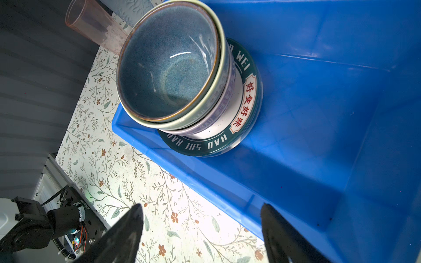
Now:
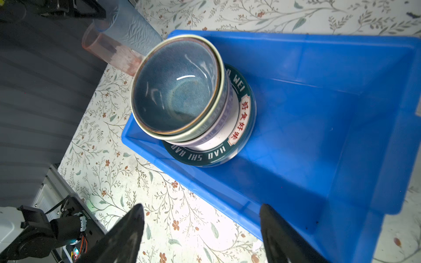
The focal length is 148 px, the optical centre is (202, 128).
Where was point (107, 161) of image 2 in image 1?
[103, 150]
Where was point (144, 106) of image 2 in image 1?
[133, 89]
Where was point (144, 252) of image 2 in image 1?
[143, 244]
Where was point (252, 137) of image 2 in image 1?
[257, 123]
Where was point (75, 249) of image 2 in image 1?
[76, 238]
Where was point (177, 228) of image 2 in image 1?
[176, 220]
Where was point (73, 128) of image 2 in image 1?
[69, 117]
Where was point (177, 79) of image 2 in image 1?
[170, 58]
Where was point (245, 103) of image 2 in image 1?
[250, 84]
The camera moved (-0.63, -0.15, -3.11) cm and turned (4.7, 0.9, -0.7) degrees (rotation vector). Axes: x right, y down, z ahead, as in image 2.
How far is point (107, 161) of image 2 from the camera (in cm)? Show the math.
Match in image 1: (103, 150)
Lens distortion: small
Without the rotation = (103, 150) rotated by (-4.7, -0.9, 0.7) degrees = (98, 162)
Parallax in x = 98 - 107 = -9 px, too small to triangulate
Depth ≈ 43.8 cm
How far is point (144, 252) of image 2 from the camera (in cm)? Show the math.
Match in image 1: (143, 244)
Lens distortion: small, but non-square pixels can throw off triangulation
Depth ≈ 31.4 cm
